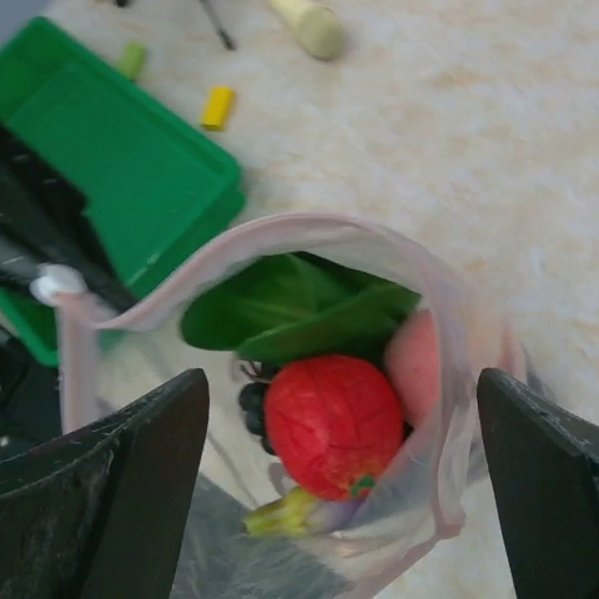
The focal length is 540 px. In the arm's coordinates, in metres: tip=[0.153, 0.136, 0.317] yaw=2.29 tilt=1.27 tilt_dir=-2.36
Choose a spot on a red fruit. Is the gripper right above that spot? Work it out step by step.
Red fruit: at (332, 406)
Spot straight below the gripper: (399, 446)
Gap right in the image ≈ -0.029 m
Gap up in the image ≈ 0.017 m
Image right, in the arm's axes = (cos(yaw), sin(yaw)) = (cos(2.29), sin(2.29)) = (-0.659, 0.752)
Image up, in the arm's axes = (-sin(yaw), cos(yaw)) = (-0.752, -0.659)
Move = gap right × image right + gap up × image up = -0.029 × (-0.659, 0.752) + 0.017 × (-0.752, -0.659) = (0.006, -0.033) m
New position = tip + move = (0.153, 0.136) + (0.006, -0.033) = (0.159, 0.103) m
Length of the move = √(0.006² + (-0.033)²) = 0.034 m
Lined up (within 0.02 m)? 0.034 ≥ 0.02, so no
